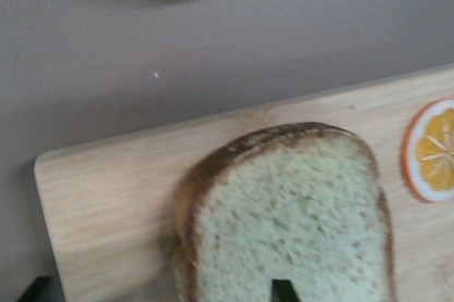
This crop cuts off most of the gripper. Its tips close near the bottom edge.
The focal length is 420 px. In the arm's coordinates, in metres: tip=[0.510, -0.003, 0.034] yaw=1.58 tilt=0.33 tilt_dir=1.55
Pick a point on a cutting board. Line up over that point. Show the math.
Cutting board: at (117, 204)
Where the gripper would land: (151, 267)
Error right in the image ≈ -0.015 m
Error up in the image ≈ 0.030 m
Image right, in the arm's axes = (cos(yaw), sin(yaw)) = (cos(1.58), sin(1.58)) = (-0.009, 1.000)
Image up, in the arm's axes = (-sin(yaw), cos(yaw)) = (-1.000, -0.009)
Move = error right · image right + error up · image up = -0.015 · (-0.009, 1.000) + 0.030 · (-1.000, -0.009) = (-0.030, -0.015) m
New position = tip + move = (0.510, -0.003) + (-0.030, -0.015) = (0.480, -0.018) m
Distance to move = √((-0.030)² + (-0.015)²) = 0.034 m
Lined up before the move (within 0.02 m)? 0.034 ≥ 0.02, so no
